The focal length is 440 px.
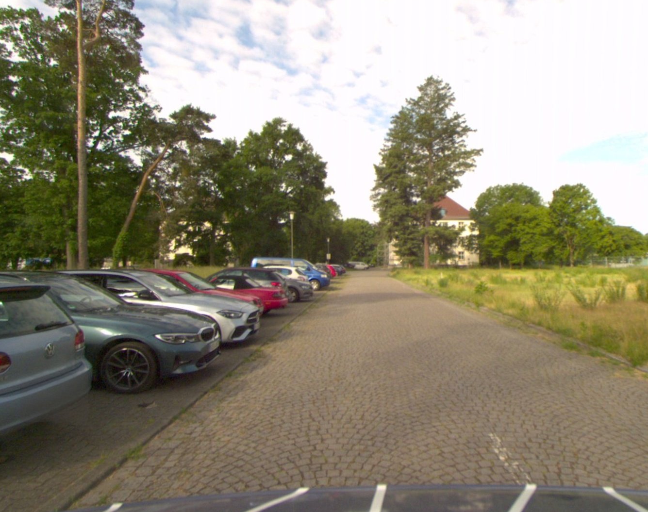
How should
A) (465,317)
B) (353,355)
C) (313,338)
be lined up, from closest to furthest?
1. (353,355)
2. (313,338)
3. (465,317)

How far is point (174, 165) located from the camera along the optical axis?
5358 cm

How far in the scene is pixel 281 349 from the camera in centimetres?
929

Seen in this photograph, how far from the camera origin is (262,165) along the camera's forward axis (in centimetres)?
8052

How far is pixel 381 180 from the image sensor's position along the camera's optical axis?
74.4 m

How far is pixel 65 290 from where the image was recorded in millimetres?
6766

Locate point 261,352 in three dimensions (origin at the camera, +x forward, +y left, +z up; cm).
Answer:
(884, 112, -188)

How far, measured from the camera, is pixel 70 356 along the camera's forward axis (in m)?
4.46

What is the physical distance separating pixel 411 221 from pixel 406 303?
4987 centimetres

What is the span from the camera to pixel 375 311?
14705 mm

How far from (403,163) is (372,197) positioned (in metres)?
8.82

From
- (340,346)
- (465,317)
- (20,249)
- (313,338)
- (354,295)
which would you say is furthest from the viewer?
(20,249)

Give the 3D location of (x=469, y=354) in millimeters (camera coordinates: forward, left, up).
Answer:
(7633, -2663, -1766)

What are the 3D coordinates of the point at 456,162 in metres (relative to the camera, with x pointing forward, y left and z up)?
(65.68, -20.82, 14.34)

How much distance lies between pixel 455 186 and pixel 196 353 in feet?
201

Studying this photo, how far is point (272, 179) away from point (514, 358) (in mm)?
67779

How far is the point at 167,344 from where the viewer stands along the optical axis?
226 inches

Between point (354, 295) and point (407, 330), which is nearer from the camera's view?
point (407, 330)

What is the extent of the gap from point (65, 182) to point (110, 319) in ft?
146

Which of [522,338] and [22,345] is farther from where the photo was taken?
[522,338]

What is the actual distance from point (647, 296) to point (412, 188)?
54.1 m

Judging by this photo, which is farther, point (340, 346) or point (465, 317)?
point (465, 317)

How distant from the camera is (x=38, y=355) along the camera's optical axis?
12.8ft
